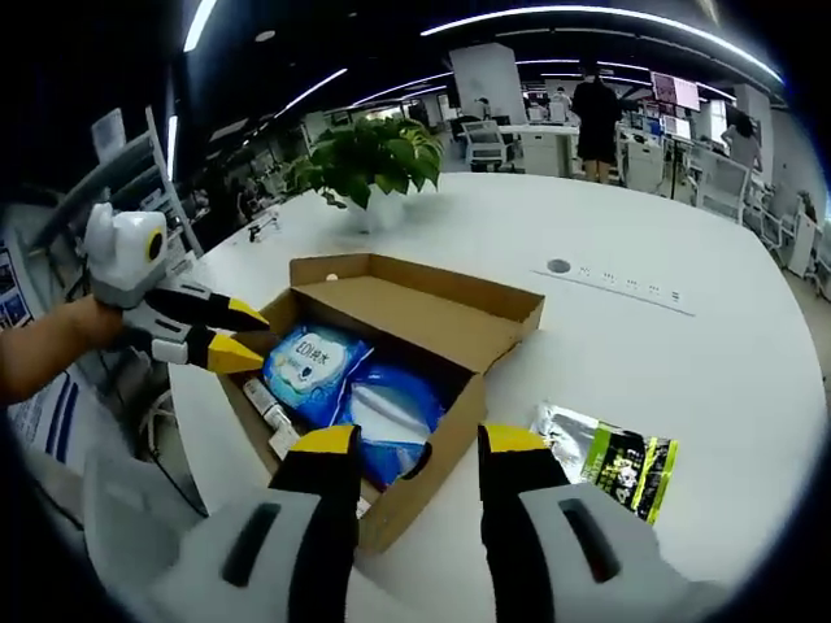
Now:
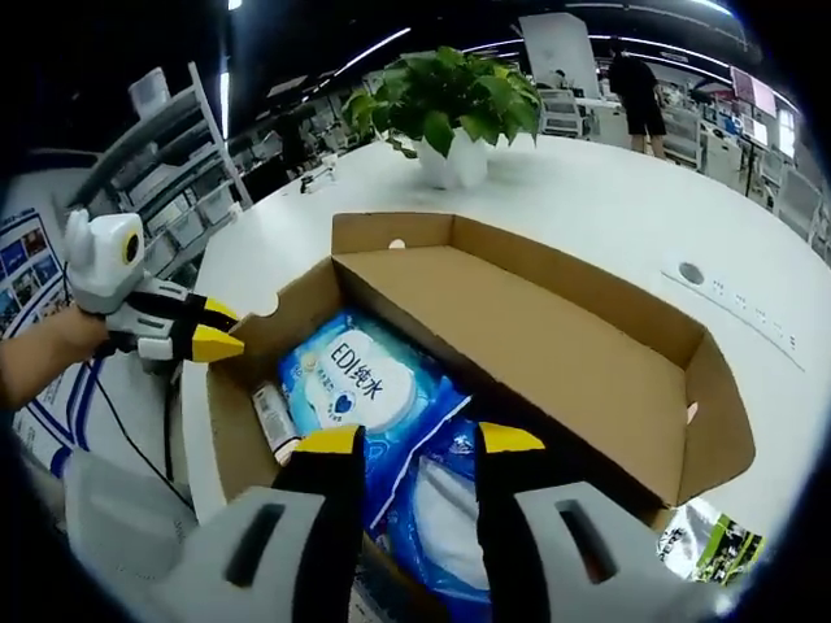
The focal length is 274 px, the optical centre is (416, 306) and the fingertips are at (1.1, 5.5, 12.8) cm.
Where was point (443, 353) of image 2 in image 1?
[359, 328]
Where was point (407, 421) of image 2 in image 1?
[342, 368]
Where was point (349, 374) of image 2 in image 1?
[309, 356]
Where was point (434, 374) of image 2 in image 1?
[355, 342]
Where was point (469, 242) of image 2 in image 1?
[381, 271]
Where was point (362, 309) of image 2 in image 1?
[314, 320]
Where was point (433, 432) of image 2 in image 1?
[355, 368]
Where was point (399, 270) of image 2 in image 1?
[335, 292]
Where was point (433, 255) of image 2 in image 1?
[357, 281]
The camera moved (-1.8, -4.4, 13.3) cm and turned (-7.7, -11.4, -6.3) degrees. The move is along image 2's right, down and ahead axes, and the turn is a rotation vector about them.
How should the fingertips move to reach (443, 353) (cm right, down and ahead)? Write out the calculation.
Same point in image 1: (359, 328)
Lens distortion: small
With the camera's turn undone = (359, 328) rotated by (7.7, 11.4, 6.3) degrees = (414, 288)
Parallax in y = 288 - 353 = -65 px
Pixels from centre = 288 - 306 = -18 px
Depth = (focal length · move down - pixels from centre · move ahead) / parallax = (274 · (-4.4) - (-18) · 13.3) / (-65) = (-1205.6 - (-239.4)) / (-65) = -966.2 / (-65) = 14.9 cm
Right of the camera = (x - centre x) · depth / focal length = (443 - 416) · 14.9 / 274 = 1.5 cm
Down from the camera = (y - centre y) · depth / focal length = (353 - 306) · 14.9 / 274 = 2.6 cm
From the fingertips = (right, down, depth) - fingertips = (1.5, 2.6, 14.9) - (1.1, 5.5, 12.8) = (0.4, -2.9, 2.1) cm
Between the fingers? no
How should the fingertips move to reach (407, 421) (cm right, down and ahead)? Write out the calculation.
Same point in image 1: (342, 368)
Lens distortion: small
With the camera's turn undone = (342, 368) rotated by (7.7, 11.4, 6.3) degrees = (395, 324)
Parallax in y = 324 - 421 = -97 px
Pixels from centre = 324 - 306 = 18 px
Depth = (focal length · move down - pixels from centre · move ahead) / parallax = (274 · (-4.4) - 18 · 13.3) / (-97) = (-1205.6 - 239.4) / (-97) = -1445 / (-97) = 14.9 cm
Right of the camera ≈ -0.5 cm
Down from the camera ≈ 6.6 cm
From the fingertips = (right, down, depth) - fingertips = (-0.5, 6.6, 14.9) - (1.1, 5.5, 12.8) = (-1.6, 1.1, 2.1) cm
Between the fingers? no
